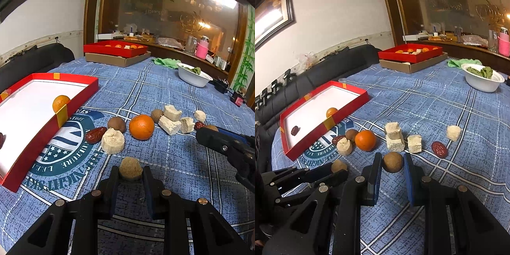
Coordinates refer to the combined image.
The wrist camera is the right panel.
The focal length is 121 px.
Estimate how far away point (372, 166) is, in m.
0.092
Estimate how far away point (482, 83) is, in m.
0.243
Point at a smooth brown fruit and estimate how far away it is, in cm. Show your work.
Pixel: (393, 162)
Edges: (393, 151), (393, 173)
Apparent span = 173 - 151 = 22 px
Actual span: about 2.2 cm
Distance from the camera = focal length * actual span / apparent span = 121 * 2.2 / 22 = 12.1 cm
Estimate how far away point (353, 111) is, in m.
0.293
